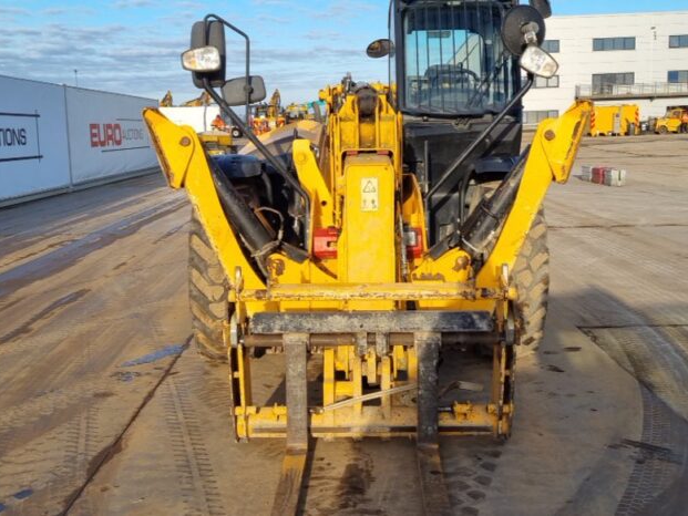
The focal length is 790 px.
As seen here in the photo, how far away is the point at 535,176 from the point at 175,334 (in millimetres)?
3726

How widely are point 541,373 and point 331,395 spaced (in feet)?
6.42

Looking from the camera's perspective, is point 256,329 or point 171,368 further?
point 171,368

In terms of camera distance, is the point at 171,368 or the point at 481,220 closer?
the point at 481,220

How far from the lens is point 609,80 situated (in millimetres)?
63805

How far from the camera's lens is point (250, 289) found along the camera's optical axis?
4.53 meters

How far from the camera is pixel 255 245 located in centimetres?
491

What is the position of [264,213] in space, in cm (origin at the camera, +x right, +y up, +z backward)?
(-61, 34, -609)

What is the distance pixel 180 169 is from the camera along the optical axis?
4484 millimetres

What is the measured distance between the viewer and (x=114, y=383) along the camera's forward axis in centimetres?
567

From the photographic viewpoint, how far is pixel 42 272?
1000cm

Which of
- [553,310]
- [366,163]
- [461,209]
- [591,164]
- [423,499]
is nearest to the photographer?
[423,499]

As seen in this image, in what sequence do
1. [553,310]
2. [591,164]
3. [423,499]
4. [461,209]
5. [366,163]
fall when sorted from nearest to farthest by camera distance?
[423,499] → [366,163] → [461,209] → [553,310] → [591,164]

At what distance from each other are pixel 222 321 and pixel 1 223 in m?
11.2

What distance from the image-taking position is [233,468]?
13.9ft

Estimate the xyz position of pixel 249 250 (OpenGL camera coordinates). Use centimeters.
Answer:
(-59, 4, -495)

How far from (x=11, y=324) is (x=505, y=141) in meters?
4.80

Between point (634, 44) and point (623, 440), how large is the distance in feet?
215

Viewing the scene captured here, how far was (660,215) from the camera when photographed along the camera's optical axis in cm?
1461

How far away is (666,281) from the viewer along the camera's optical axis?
8777 millimetres

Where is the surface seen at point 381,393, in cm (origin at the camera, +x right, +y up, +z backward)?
(20, -73, -426)

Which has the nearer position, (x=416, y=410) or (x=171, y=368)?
(x=416, y=410)

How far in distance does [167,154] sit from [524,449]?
8.49 ft
